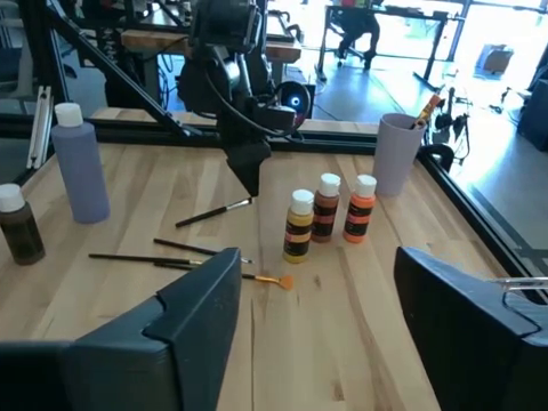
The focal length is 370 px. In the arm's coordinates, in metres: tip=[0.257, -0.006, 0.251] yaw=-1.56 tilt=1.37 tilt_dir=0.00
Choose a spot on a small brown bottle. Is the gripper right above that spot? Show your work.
Small brown bottle: at (13, 211)
Going straight down, the gripper lands: below the image
Offset right in the image ≈ -0.312 m
Offset up in the image ≈ 0.257 m
Image right, in the arm's axes = (cos(yaw), sin(yaw)) = (cos(-1.56), sin(-1.56)) = (0.011, -1.000)
Image up, in the arm's axes = (-sin(yaw), cos(yaw)) = (1.000, 0.011)
Move = offset right × image right + offset up × image up = -0.312 × (0.011, -1.000) + 0.257 × (1.000, 0.011) = (0.254, 0.315) m
Goal = tip + move = (0.257, -0.006) + (0.254, 0.315) = (0.511, 0.309) m
Length of the move = √(0.254² + 0.315²) = 0.405 m
Lined up (within 0.02 m)? 0.405 ≥ 0.02, so no
